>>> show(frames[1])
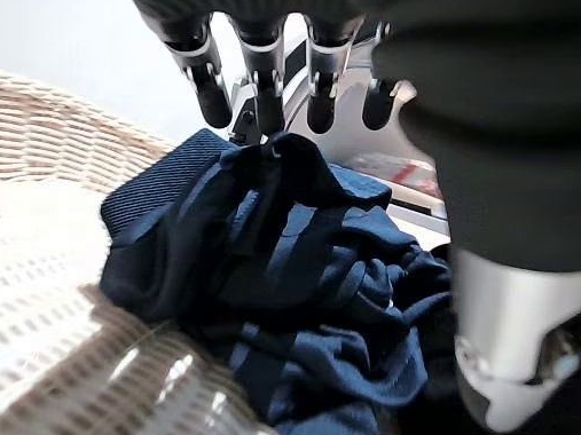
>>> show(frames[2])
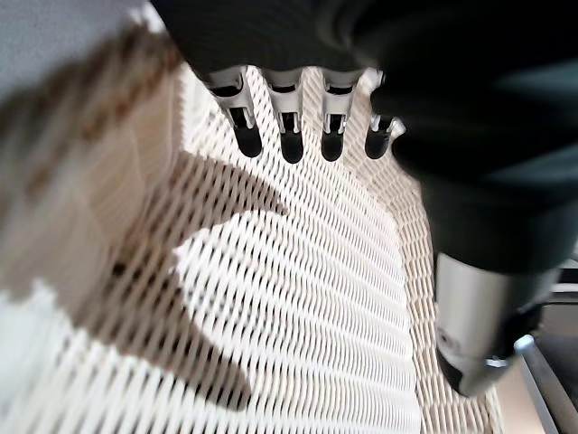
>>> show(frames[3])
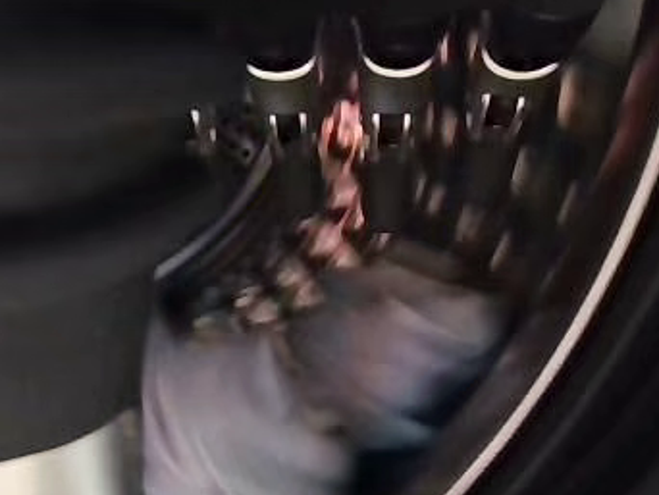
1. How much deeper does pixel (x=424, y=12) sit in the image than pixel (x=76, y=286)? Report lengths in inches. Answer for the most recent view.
Depth difference is 0.8 inches.
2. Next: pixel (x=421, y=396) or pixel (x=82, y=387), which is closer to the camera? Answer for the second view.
Pixel (x=82, y=387) is closest.
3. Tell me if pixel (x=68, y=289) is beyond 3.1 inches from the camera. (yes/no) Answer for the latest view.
no
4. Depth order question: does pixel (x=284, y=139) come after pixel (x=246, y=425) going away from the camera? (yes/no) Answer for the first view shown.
yes
